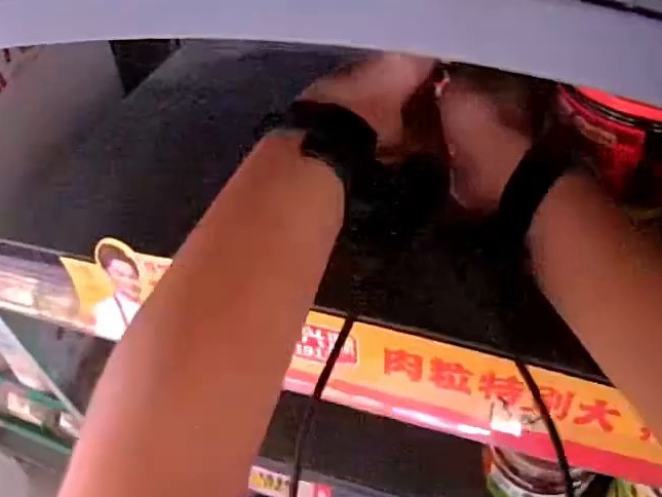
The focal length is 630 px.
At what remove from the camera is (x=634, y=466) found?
0.330m

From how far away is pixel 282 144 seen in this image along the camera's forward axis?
30.9 centimetres

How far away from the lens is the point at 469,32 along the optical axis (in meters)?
0.203

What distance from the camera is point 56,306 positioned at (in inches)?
19.25

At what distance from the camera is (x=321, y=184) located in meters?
0.311

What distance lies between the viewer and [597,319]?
0.987ft

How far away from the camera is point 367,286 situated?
34.5cm

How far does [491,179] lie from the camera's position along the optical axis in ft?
1.103

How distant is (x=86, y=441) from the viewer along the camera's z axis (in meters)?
0.203
